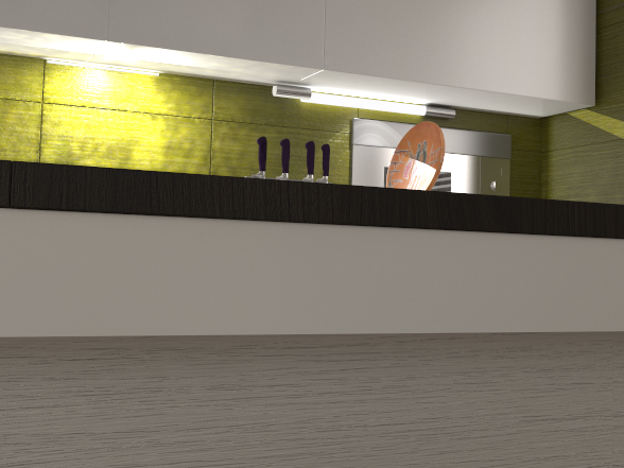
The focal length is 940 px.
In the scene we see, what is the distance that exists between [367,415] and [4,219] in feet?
2.15

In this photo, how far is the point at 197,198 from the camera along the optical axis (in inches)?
45.5

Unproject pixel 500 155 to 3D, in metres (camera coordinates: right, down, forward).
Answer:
(0.71, -0.29, 3.48)

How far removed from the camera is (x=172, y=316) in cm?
114

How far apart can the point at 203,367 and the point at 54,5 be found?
152 centimetres

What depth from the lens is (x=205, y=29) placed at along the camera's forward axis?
8.91 ft

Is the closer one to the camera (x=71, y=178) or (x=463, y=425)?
(x=71, y=178)

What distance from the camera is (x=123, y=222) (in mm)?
1125

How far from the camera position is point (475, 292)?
1315 millimetres

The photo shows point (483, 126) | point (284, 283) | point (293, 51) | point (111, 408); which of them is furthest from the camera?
point (483, 126)

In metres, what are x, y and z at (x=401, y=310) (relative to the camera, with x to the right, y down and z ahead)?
(0.12, 0.10, 1.27)

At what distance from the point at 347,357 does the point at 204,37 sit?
1.51 meters

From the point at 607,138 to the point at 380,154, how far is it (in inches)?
31.5

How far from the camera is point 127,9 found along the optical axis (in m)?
2.63

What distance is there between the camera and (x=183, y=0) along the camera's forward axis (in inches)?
106

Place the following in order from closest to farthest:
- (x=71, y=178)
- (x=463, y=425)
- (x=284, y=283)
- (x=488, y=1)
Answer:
(x=71, y=178), (x=284, y=283), (x=463, y=425), (x=488, y=1)

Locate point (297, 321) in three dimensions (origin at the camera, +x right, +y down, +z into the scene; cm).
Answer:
(-2, 11, 121)

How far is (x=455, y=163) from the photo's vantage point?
3.41 m

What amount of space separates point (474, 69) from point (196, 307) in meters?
2.13

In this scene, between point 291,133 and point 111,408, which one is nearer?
point 111,408

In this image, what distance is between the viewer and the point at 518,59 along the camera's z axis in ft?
10.3

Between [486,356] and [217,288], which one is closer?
[217,288]

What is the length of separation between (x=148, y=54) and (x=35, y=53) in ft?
1.10
